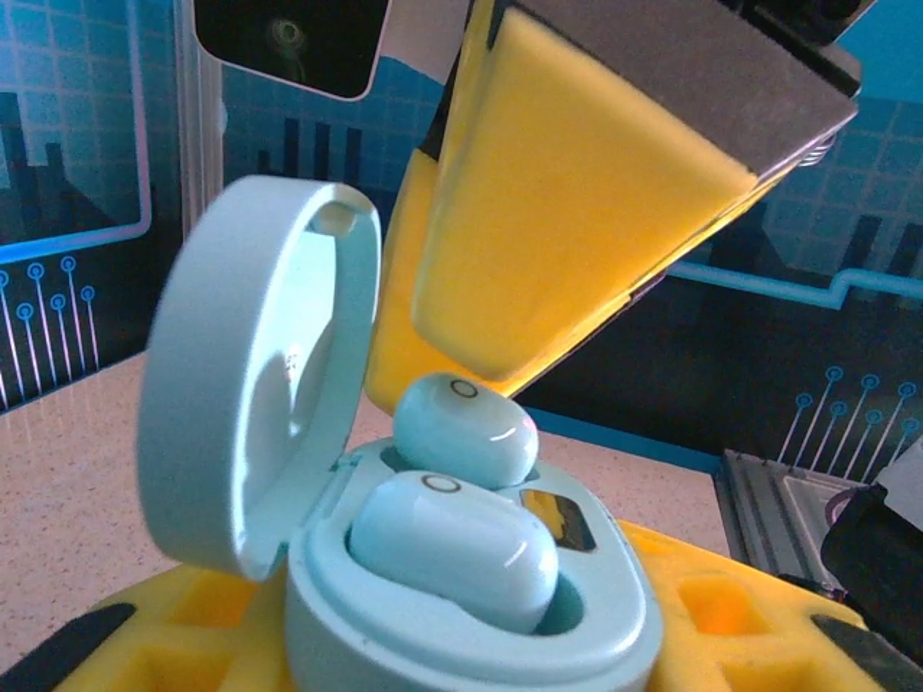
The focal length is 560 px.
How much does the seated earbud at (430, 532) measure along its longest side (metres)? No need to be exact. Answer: about 0.02 m
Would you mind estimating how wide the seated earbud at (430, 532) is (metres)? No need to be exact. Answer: about 0.01 m
